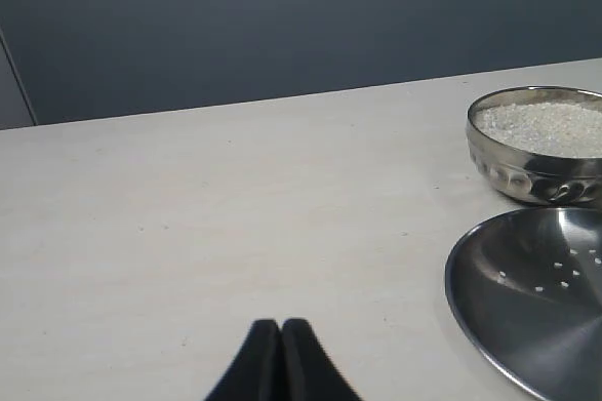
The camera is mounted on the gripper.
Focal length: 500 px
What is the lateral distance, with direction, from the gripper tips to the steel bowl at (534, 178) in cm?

19.7 to the right

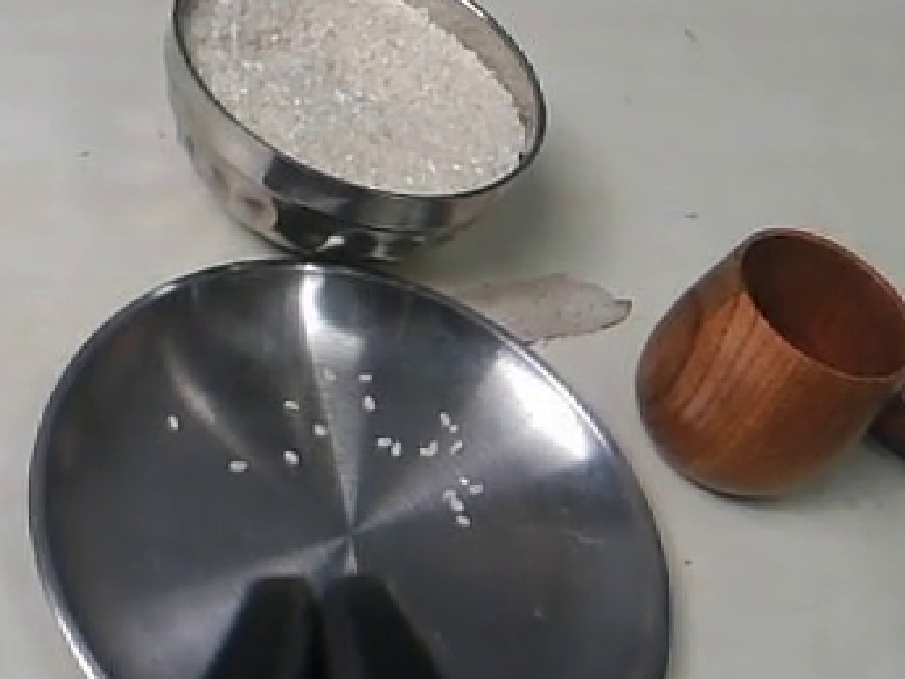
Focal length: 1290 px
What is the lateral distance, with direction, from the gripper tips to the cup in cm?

15.1 to the right

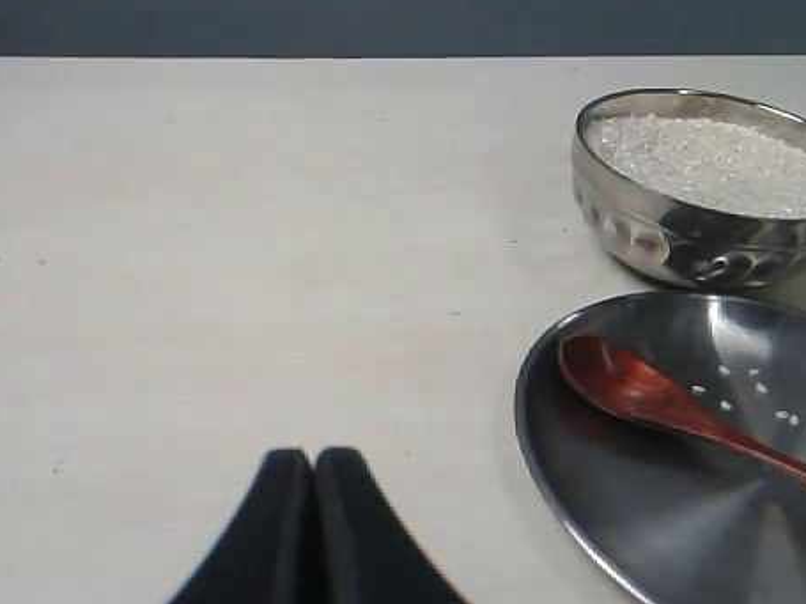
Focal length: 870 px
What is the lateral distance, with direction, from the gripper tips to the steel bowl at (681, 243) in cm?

17.1 to the right

